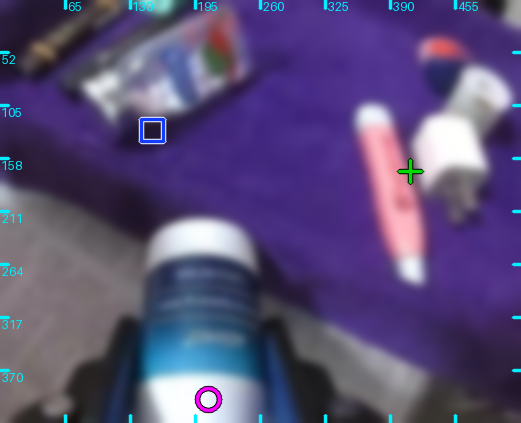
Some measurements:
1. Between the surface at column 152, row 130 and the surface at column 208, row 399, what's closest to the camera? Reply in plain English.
The surface at column 208, row 399, it seems.
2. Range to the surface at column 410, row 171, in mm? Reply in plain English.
184 mm or so.
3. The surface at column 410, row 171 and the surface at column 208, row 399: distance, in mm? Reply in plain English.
The distance is about 144 mm.
